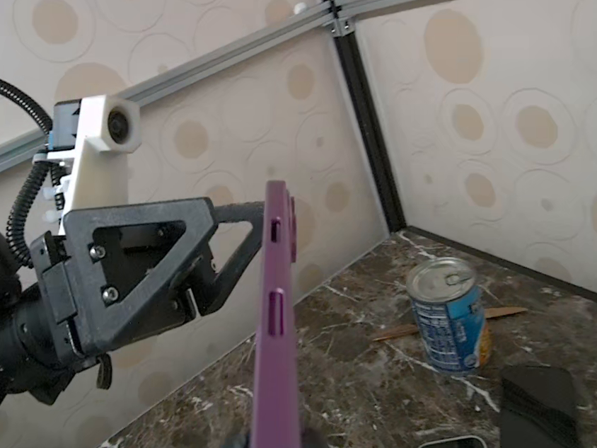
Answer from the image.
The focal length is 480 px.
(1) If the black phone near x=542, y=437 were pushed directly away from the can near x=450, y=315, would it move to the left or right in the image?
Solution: right
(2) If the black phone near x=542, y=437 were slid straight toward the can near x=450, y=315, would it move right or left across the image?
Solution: left
